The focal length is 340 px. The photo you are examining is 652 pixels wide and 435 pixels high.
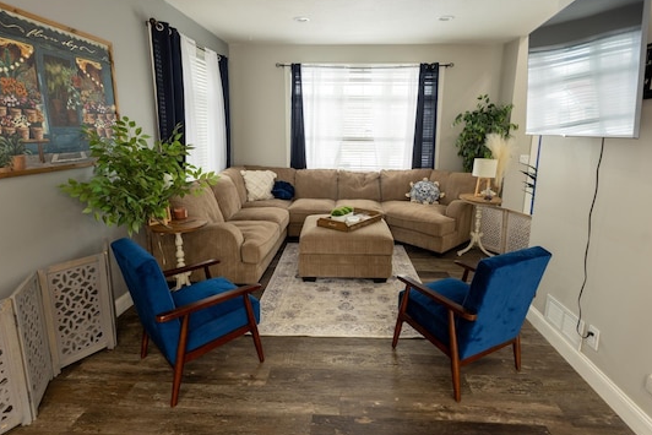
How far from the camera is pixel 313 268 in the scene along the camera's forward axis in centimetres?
324

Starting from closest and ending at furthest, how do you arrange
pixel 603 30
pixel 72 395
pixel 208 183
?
1. pixel 603 30
2. pixel 72 395
3. pixel 208 183

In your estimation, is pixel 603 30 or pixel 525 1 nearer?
pixel 603 30

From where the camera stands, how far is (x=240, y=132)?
518cm

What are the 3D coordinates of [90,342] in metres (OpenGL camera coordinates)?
(-1.48, -0.78, -2.22)

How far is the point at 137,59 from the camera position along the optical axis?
9.20 ft

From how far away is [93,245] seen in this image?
8.09ft

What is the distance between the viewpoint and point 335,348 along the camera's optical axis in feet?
7.62

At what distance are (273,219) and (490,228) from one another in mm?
2572

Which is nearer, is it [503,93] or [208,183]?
[208,183]

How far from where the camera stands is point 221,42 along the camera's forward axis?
4605mm

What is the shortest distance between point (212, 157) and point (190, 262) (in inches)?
69.2

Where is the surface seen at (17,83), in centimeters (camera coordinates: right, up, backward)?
(-160, 70, -179)

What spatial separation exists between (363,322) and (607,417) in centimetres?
146

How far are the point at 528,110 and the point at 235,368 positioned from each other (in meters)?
2.48

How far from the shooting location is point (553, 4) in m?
3.02

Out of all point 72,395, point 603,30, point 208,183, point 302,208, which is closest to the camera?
point 603,30

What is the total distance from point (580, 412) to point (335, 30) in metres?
4.09

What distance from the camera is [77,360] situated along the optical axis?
7.14ft

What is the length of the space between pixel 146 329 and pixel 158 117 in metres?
1.97

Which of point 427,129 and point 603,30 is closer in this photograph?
point 603,30

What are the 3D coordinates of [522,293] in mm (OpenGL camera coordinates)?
(1052, -402, -1811)

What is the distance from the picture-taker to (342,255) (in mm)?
3194
